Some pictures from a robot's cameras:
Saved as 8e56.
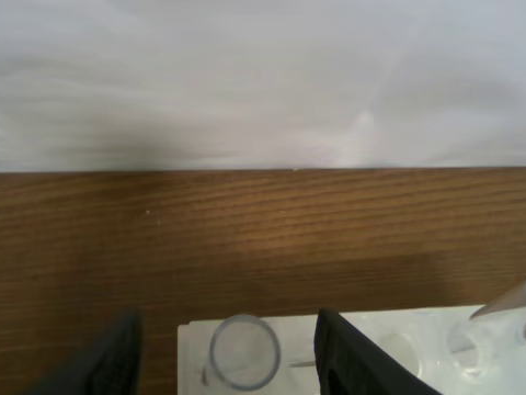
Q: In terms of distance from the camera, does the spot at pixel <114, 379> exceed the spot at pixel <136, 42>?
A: No
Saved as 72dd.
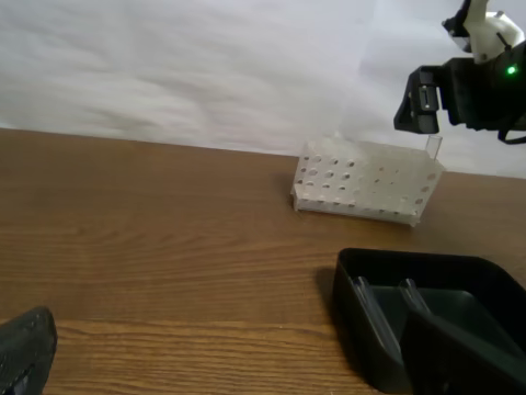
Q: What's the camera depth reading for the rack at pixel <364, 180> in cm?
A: 49.7
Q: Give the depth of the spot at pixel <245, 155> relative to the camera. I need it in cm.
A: 62.9
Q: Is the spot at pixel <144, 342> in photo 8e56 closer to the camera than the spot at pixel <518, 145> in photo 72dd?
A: Yes
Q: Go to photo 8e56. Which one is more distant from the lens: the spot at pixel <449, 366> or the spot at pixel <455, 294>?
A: spot at pixel <455, 294>
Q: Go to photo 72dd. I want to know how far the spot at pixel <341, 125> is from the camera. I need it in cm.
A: 65.7
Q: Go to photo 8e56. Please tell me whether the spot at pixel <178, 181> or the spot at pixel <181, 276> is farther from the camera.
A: spot at pixel <178, 181>
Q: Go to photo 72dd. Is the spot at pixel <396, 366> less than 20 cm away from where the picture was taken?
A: No
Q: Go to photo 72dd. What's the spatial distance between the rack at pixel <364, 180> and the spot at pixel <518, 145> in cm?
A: 44.1
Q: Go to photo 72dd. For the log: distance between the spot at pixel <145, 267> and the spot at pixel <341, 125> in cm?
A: 45.0
